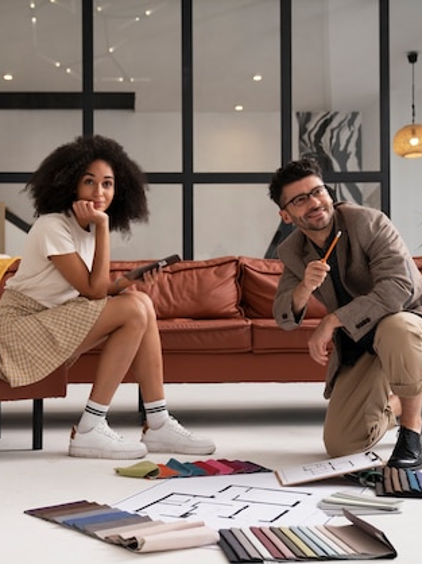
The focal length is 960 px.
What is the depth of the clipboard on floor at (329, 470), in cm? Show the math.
Edges: (277, 479), (382, 458)
True span ≈ 30.4 cm
Apparent span = √((382 − 277)² + (479 − 458)²) = 107 px
Depth = focal length × true span ÷ apparent span = 960 × 30.4 ÷ 107 = 272.7 cm
